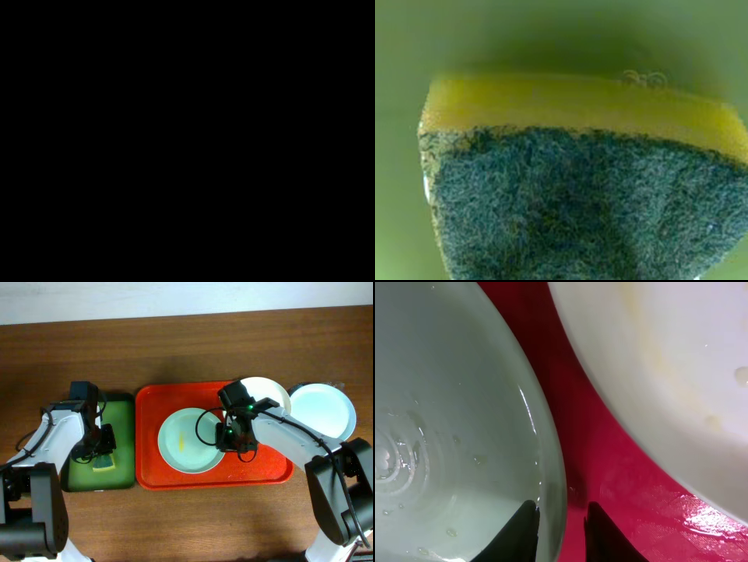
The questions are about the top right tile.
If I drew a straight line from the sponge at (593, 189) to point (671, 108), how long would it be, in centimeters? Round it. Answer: 2 cm.
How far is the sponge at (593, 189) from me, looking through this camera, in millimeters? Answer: 71 mm.
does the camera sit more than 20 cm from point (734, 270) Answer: No.
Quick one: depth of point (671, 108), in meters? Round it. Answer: 0.08 m.
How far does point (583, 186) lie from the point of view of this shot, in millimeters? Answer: 71 mm.
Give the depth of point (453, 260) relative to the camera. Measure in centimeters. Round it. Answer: 8 cm.
